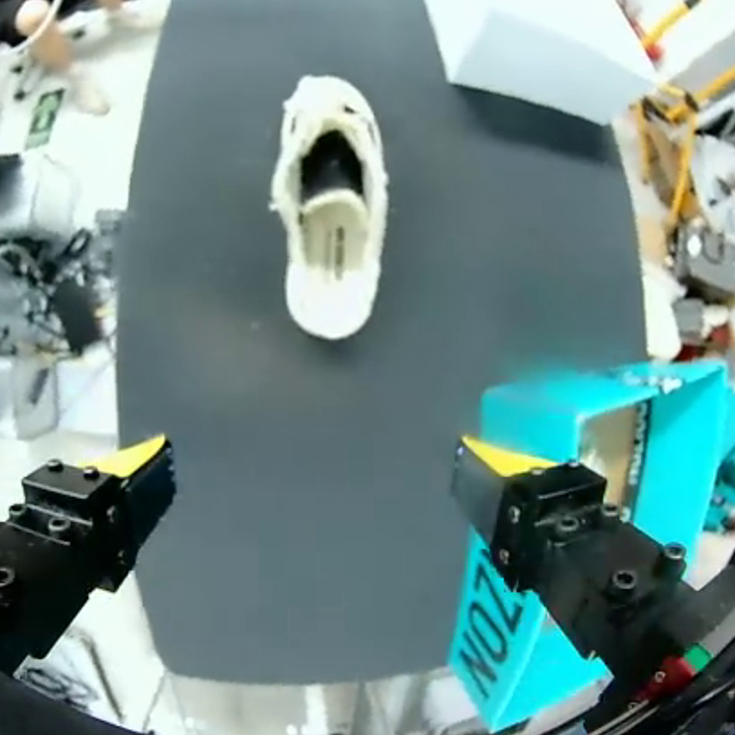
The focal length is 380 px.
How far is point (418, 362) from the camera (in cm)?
36.7
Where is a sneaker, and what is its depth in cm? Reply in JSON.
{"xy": [327, 212], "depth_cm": 31.6}
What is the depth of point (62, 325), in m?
0.930
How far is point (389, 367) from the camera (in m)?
0.365
